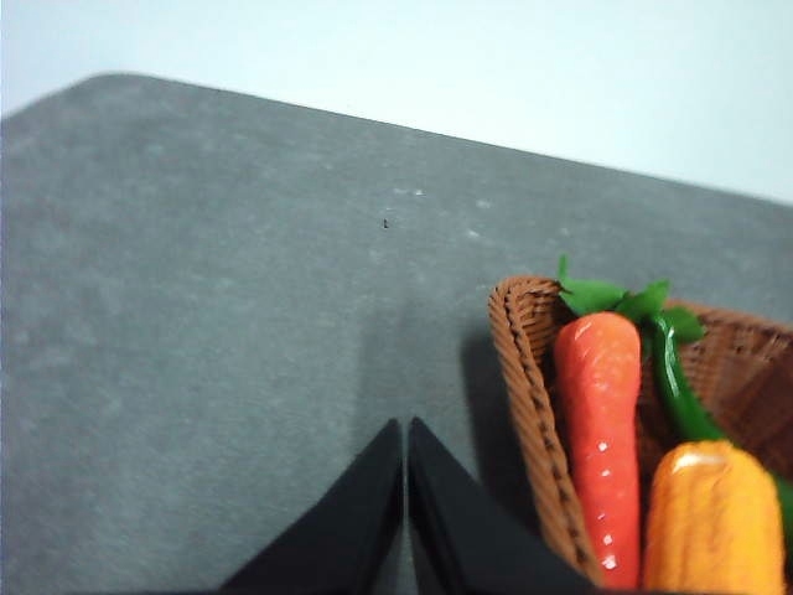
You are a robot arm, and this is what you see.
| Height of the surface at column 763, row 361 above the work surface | 4.6 centimetres |
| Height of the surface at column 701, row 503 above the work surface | 5.3 centimetres |
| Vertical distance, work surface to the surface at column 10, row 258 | 0.0 centimetres |
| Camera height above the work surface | 21.2 centimetres |
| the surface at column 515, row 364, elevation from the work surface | 6.6 centimetres |
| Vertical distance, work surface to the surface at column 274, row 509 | 0.0 centimetres |
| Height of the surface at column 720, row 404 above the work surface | 1.5 centimetres |
